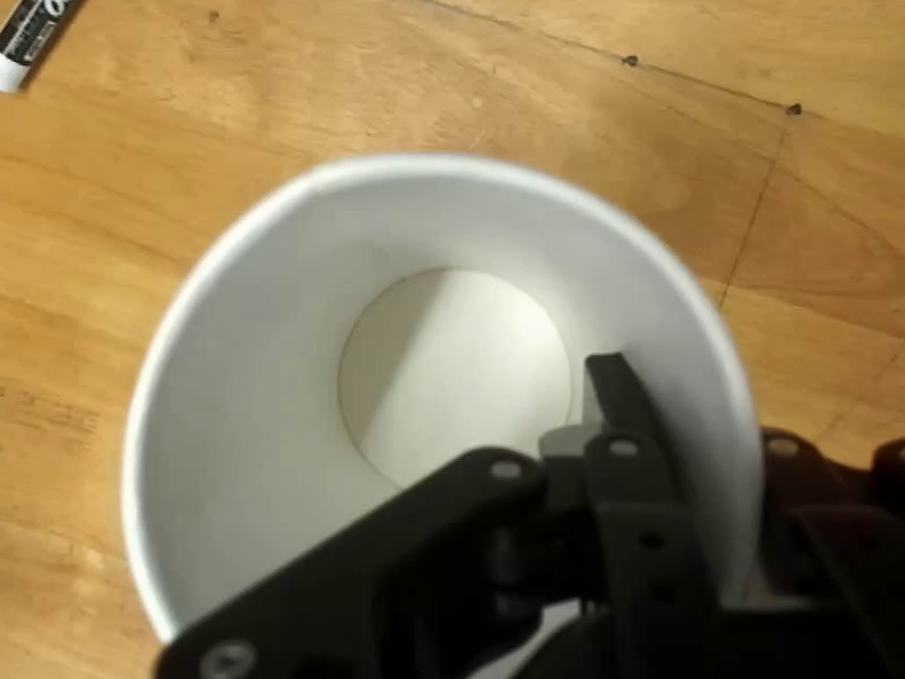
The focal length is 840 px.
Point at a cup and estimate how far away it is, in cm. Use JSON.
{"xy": [392, 314], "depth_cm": 21.2}
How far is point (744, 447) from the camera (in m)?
0.123
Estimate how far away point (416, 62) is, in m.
0.361
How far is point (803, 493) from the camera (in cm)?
11.6
